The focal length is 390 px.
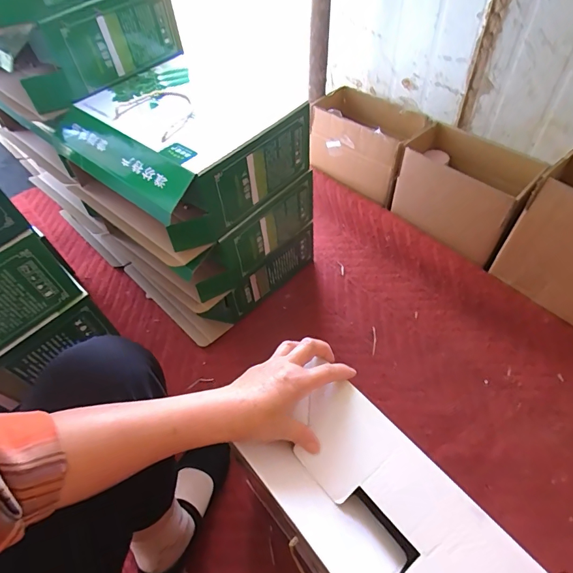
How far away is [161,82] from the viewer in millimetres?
792

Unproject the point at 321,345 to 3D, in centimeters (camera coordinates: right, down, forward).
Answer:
(3.9, 6.5, 43.1)

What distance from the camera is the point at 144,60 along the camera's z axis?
0.89m

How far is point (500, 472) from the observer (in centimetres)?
68.2

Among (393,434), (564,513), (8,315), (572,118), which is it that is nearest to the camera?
(393,434)

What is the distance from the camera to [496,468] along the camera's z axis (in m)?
0.68

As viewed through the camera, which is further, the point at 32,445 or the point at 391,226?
the point at 391,226

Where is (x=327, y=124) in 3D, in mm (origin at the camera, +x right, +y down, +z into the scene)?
(109, -425, 1024)

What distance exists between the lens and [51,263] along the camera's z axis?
561mm

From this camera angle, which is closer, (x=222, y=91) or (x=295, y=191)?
(x=295, y=191)

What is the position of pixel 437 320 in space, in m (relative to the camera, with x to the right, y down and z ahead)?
(0.350, 0.078, 0.905)

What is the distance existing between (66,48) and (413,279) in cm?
86.3

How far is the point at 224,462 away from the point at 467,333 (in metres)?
0.58

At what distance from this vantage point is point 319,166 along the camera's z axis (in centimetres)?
115.1

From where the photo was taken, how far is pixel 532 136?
80.2 cm

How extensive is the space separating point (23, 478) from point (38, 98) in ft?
2.53

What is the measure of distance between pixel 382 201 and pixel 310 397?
2.458 ft

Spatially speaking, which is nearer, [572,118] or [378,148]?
[572,118]

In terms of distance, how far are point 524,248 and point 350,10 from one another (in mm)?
711

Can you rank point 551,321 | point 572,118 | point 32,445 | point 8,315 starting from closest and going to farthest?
point 32,445 < point 8,315 < point 572,118 < point 551,321

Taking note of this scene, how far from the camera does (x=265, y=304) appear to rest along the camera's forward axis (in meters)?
0.92

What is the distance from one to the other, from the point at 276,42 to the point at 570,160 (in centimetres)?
89.6

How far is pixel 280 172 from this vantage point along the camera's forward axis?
0.72 m
